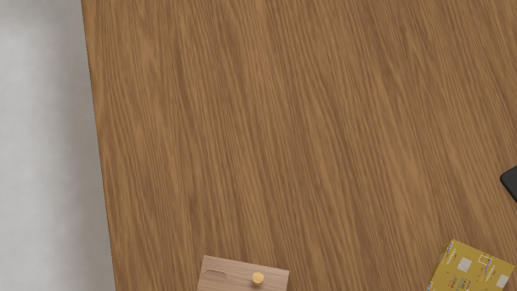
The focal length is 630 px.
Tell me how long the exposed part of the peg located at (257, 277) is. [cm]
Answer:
2cm
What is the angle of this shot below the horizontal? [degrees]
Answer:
67°
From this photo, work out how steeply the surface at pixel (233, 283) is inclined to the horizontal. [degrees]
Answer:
0°
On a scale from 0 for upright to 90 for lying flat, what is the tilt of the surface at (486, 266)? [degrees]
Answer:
61°
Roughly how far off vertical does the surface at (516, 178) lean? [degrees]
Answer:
90°
